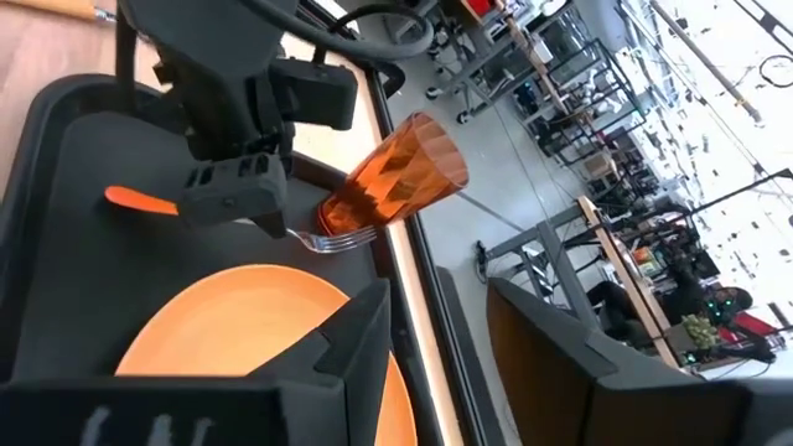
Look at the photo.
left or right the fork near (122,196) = left
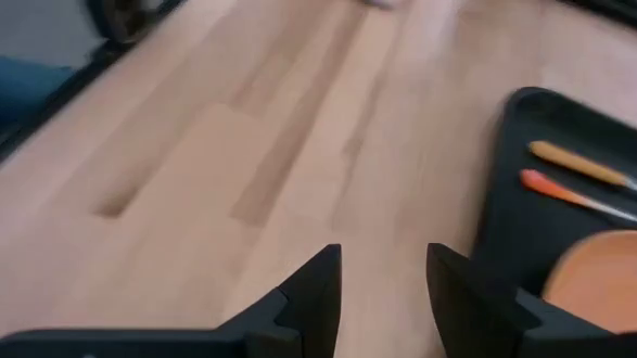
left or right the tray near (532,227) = right
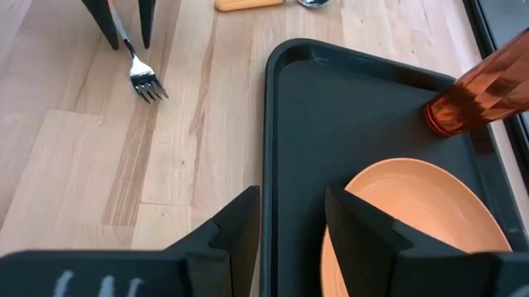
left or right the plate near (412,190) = right
